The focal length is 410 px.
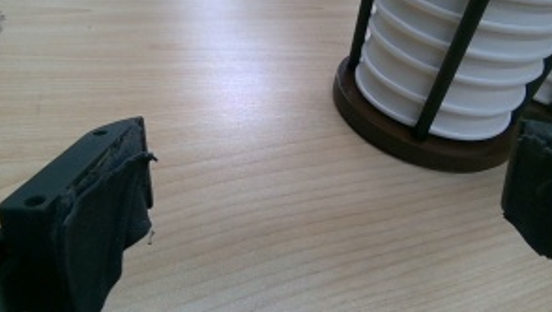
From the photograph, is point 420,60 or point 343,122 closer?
point 420,60

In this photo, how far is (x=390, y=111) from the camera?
0.198 m

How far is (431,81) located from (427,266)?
79mm

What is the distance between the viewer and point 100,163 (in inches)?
3.03

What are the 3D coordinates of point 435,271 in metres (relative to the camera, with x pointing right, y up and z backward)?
(0.061, -0.044, -0.156)

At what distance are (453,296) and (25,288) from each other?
136mm

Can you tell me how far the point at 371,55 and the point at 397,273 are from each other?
0.108 metres

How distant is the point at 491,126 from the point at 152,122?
164 millimetres

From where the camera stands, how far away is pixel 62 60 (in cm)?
22.6

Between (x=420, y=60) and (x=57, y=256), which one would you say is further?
(x=420, y=60)

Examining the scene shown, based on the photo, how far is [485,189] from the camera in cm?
19.3

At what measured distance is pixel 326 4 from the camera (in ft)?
1.121

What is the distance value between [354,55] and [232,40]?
87 mm

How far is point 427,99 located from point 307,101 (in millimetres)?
69

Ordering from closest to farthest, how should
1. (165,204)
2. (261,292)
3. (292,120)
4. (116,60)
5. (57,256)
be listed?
(57,256), (261,292), (165,204), (292,120), (116,60)

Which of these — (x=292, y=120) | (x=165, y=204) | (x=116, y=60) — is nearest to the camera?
(x=165, y=204)

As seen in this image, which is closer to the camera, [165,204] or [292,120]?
[165,204]

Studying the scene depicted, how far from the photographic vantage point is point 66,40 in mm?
243

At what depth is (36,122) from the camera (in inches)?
7.38

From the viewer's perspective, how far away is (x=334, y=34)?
0.297 m

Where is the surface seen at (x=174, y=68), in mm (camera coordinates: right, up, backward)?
(-59, 52, -236)

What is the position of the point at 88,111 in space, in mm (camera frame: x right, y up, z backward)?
(-91, 22, -198)

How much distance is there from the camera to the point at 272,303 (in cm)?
13.8
